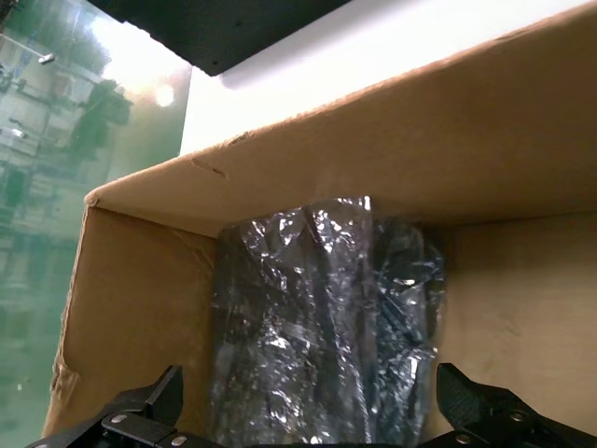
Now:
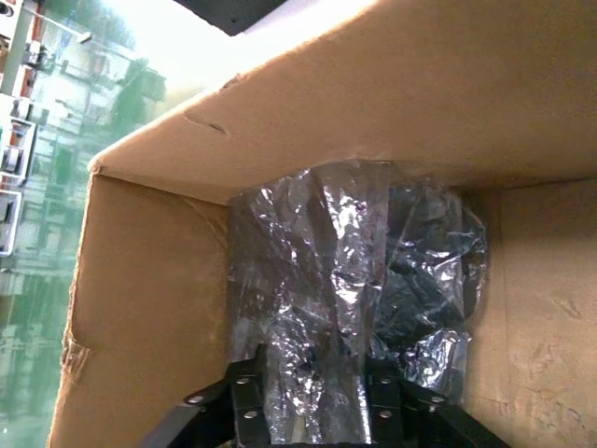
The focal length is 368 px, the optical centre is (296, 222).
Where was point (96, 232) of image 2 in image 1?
[89, 261]
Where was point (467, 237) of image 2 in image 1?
[428, 267]
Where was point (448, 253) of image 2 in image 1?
[412, 281]
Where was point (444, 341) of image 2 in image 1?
[410, 358]
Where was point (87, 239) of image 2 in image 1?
[80, 267]
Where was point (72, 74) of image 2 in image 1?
[30, 94]
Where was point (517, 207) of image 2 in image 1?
[468, 242]
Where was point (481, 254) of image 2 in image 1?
[440, 281]
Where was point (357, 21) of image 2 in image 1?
[348, 104]
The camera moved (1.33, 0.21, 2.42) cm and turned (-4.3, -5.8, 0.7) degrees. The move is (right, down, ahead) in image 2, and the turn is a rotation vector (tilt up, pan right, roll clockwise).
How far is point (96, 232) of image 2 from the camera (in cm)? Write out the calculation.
Match in image 1: (89, 261)
Lens distortion: small
Without the rotation = (89, 261) rotated by (4.3, 5.8, -0.7) degrees = (137, 234)
Parallax in x = 137 - 96 = 41 px
Pixels from centre = 137 - 296 = -159 px
Depth = (focal length · move right - pixels from centre · move ahead) / parallax = (368 · 1.33 - (-159) · 2.42) / 41 = (489.44 - (-384.78)) / 41 = 874.22 / 41 = 21.3 cm
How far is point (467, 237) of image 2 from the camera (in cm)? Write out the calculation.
Match in image 1: (428, 267)
Lens distortion: small
Without the rotation = (428, 267) rotated by (4.3, 5.8, -0.7) degrees = (471, 239)
Parallax in x = 471 - 467 = 4 px, too small to triangulate
Depth by eye ≈ 20.1 cm
